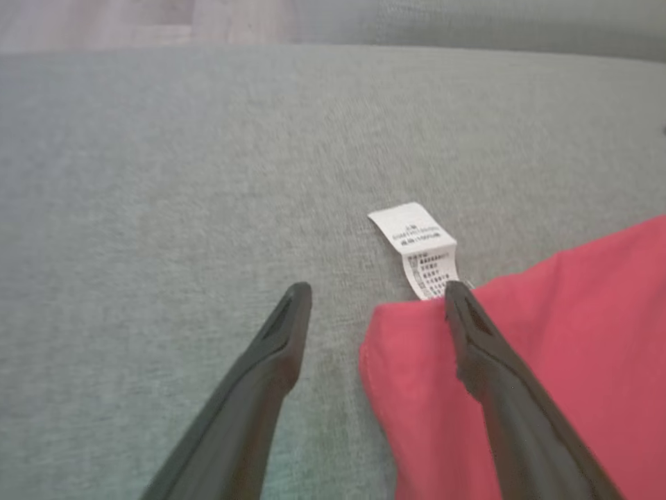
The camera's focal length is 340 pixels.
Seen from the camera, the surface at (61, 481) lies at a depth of 10.5 centimeters.
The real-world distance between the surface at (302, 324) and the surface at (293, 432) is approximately 4.5 centimeters.
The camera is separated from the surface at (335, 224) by 15.6 centimeters.
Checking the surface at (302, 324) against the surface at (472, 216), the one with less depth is the surface at (302, 324).
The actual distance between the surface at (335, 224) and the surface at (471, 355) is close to 9.3 centimeters.
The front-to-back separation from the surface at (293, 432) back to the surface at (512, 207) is 5.3 centimeters.
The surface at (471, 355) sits 7.6 centimeters from the camera.
